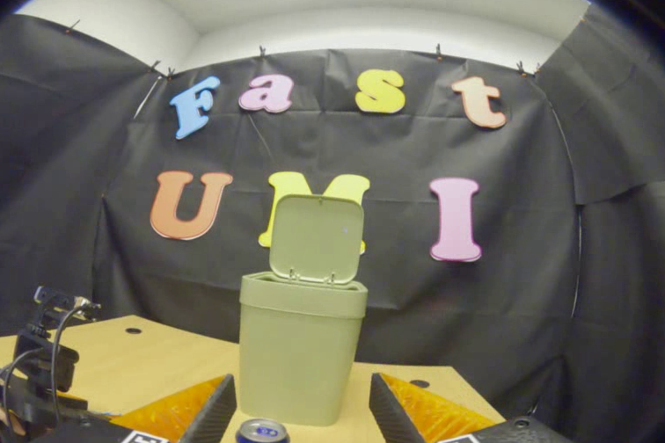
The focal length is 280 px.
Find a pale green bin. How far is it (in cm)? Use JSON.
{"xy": [303, 301], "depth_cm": 40.4}
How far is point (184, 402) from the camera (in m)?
0.108
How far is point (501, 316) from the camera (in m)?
0.705
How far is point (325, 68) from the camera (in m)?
0.923
